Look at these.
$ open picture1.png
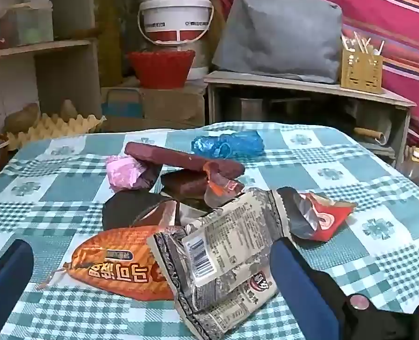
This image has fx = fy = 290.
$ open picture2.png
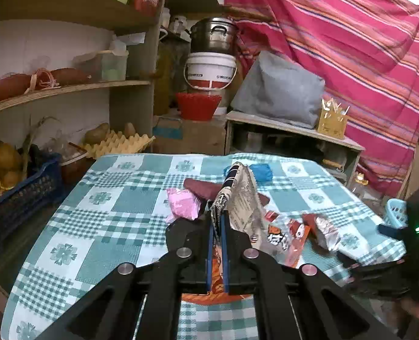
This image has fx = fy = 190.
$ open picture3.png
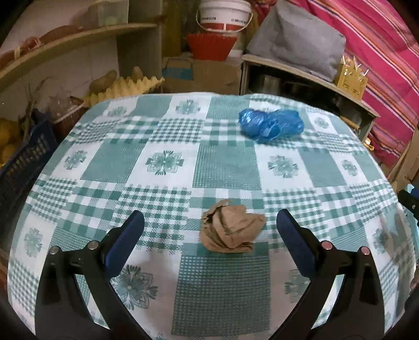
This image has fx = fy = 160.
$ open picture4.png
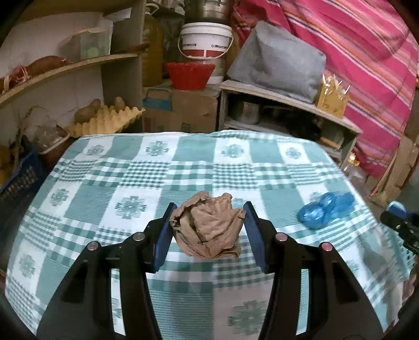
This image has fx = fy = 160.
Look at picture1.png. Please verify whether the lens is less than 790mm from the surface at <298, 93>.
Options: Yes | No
No
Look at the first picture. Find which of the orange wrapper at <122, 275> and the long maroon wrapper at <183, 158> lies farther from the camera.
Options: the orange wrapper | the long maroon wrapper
the long maroon wrapper
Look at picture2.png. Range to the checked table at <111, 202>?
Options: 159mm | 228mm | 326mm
326mm
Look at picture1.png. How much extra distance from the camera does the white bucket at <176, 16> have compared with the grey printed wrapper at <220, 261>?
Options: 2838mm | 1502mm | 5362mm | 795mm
795mm
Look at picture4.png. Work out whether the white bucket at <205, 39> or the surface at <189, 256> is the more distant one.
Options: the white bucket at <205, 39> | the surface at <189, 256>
the white bucket at <205, 39>
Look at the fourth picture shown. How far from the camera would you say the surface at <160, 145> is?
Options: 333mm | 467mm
333mm
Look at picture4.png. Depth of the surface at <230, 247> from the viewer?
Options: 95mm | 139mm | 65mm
95mm
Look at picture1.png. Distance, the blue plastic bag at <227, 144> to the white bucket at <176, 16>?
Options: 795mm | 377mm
795mm
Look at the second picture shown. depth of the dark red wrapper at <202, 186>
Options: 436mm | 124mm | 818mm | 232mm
232mm
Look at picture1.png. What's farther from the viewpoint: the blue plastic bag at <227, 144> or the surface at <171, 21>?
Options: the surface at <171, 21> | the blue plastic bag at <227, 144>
the surface at <171, 21>
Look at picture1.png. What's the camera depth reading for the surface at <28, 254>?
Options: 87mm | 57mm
87mm
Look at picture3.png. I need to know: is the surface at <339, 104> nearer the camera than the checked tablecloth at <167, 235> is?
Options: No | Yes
No
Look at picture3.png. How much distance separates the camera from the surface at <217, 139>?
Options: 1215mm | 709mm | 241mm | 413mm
241mm
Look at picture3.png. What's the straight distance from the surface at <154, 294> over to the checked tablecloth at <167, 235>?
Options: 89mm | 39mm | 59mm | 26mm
59mm
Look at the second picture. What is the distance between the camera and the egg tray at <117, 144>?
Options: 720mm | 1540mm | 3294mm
720mm
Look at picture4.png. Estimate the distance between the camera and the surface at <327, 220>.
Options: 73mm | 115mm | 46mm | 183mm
183mm
